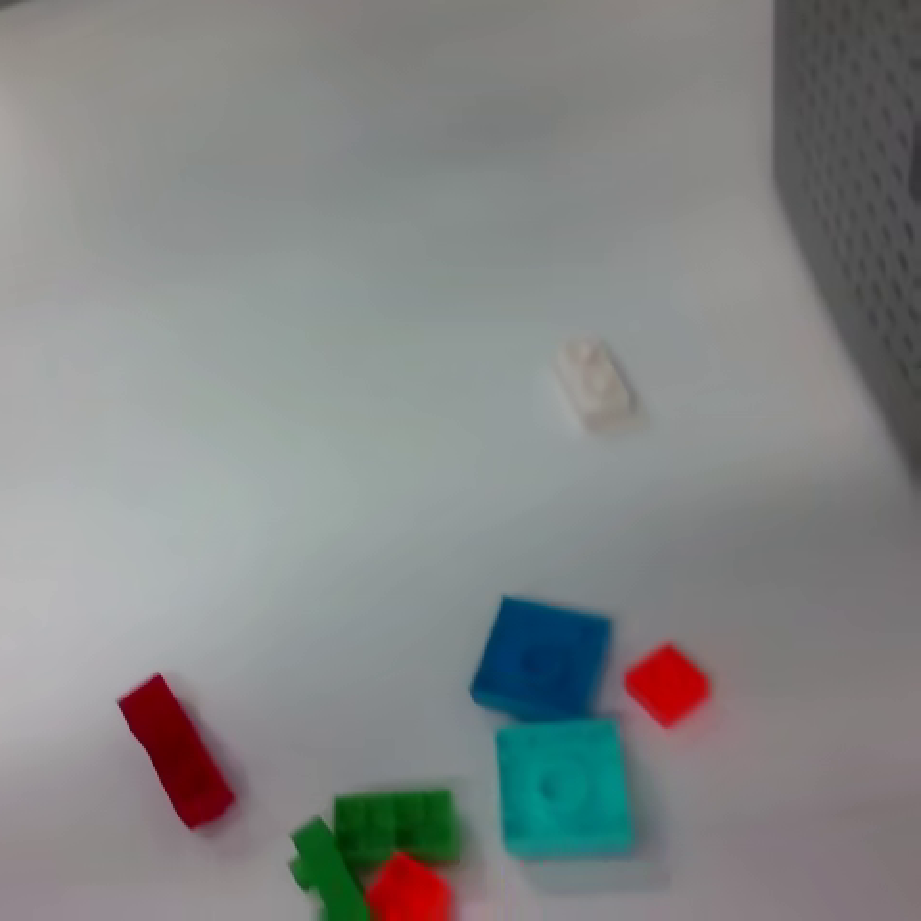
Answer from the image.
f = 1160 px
[request] For this image, determine the depth of the dark red block at (200, 795). Measure in inches. No need to be exact. Reply in plain English.
[reply] Seen from the camera, the dark red block at (200, 795) lies at a depth of 13 inches.
[request] Determine whether the white block at (591, 382) or the blue block at (545, 653) is closer to the camera. Reply in plain English.
[reply] The white block at (591, 382) and the blue block at (545, 653) differ in depth, and the closer of them is the blue block.
[request] Is the breadth of the blue block at (545, 653) smaller than 3 inches?
[reply] Yes.
